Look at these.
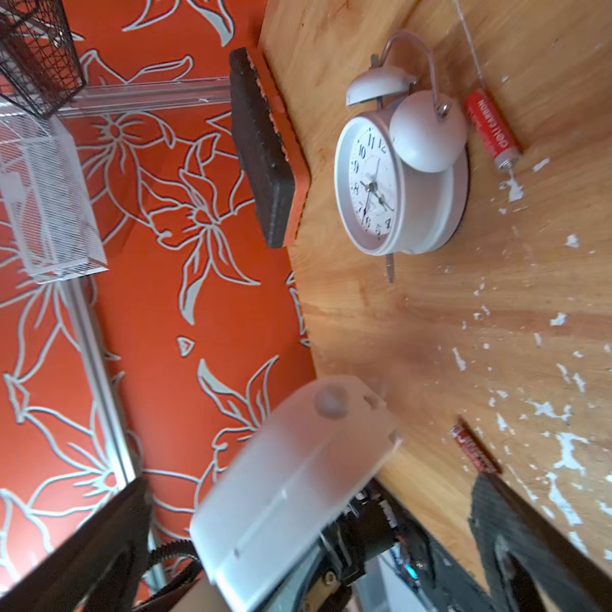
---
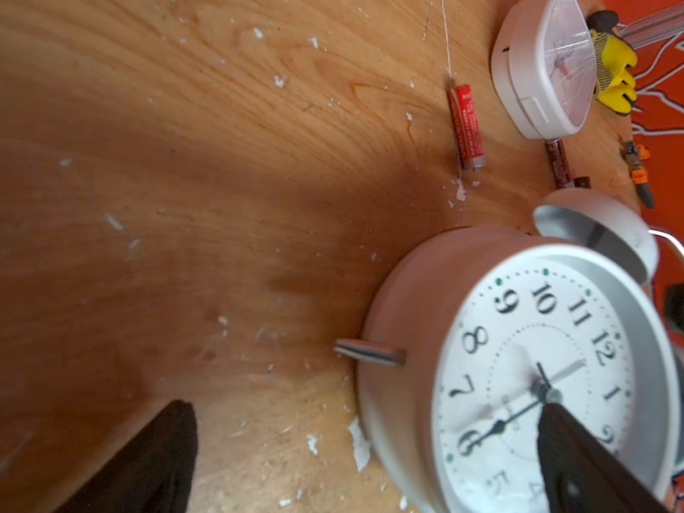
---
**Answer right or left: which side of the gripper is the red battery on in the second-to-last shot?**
right

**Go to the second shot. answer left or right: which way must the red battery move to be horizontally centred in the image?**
left

